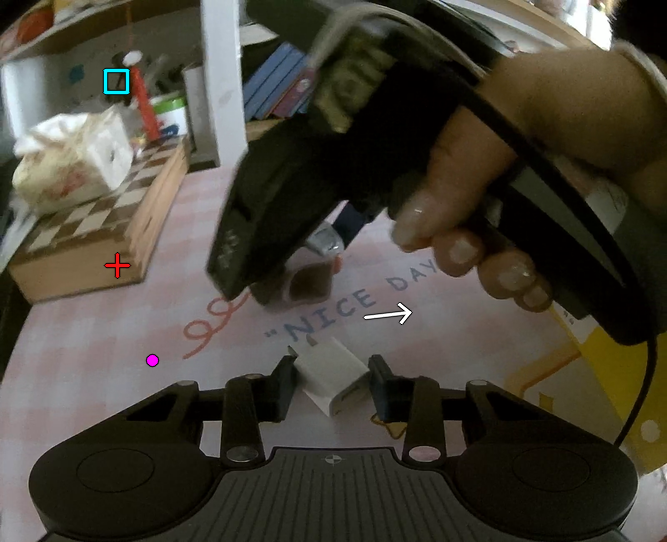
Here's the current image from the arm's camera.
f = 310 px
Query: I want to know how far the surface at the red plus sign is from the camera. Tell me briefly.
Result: 20.2 cm.
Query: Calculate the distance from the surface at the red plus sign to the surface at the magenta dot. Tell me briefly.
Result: About 9.0 cm, straight-line.
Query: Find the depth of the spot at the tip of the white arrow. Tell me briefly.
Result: I'd say 20.7 cm.
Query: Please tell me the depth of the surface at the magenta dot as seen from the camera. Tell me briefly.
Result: Roughly 16.9 cm.
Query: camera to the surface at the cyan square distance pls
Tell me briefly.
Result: Close to 41.3 cm.
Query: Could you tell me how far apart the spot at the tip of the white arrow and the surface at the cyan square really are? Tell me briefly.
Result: 69.7 cm or so.
